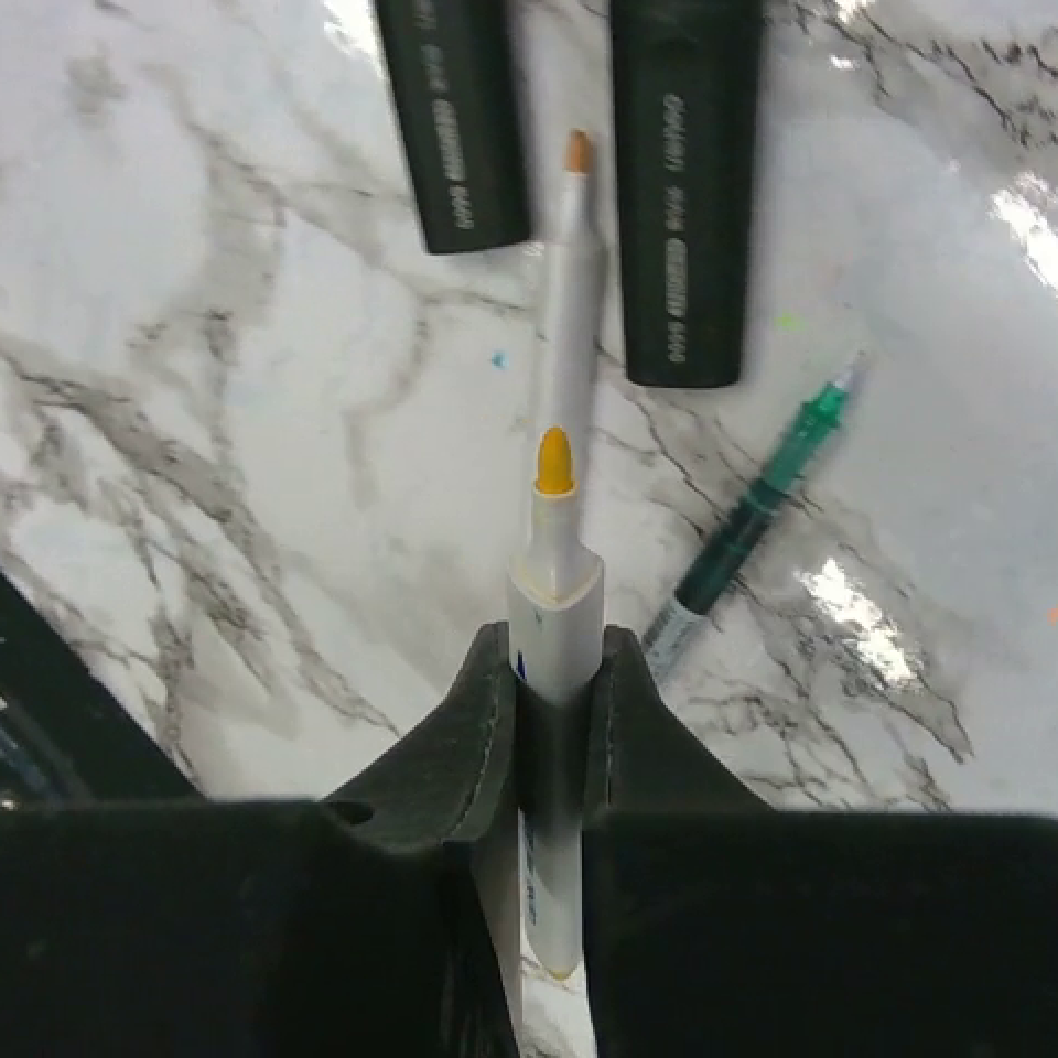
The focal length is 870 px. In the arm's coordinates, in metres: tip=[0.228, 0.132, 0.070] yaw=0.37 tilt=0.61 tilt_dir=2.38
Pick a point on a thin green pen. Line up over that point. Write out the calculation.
Thin green pen: at (746, 523)
Where the gripper would land: (645, 544)
Offset right in the image ~ 0.024 m
Offset up in the image ~ 0.009 m
Image right, in the arm's axes = (cos(yaw), sin(yaw)) = (cos(0.37), sin(0.37)) = (0.932, 0.362)
Image up, in the arm's axes = (-sin(yaw), cos(yaw)) = (-0.362, 0.932)
Move = offset right * image right + offset up * image up = 0.024 * (0.932, 0.362) + 0.009 * (-0.362, 0.932) = (0.019, 0.017) m
Goal = tip + move = (0.228, 0.132) + (0.019, 0.017) = (0.247, 0.149) m
Length of the move = sqrt(0.019**2 + 0.017**2) = 0.025 m
Lined up already (within 0.02 m)? 0.025 >= 0.02, so no
